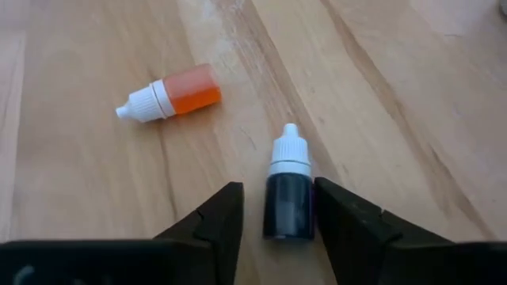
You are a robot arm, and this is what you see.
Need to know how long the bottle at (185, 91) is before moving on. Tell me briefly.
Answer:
Tip to tip, the bottle at (185, 91) measures about 4.8cm.
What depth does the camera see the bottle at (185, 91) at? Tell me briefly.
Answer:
The camera sees the bottle at (185, 91) at a depth of 11.7cm.
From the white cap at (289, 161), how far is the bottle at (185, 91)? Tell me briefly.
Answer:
The real-world distance between the white cap at (289, 161) and the bottle at (185, 91) is approximately 5.7cm.
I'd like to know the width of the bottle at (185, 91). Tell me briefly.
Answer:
The bottle at (185, 91) has a width of 1.7cm.
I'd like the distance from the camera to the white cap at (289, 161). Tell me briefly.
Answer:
The white cap at (289, 161) has a depth from the camera of 10.2cm.
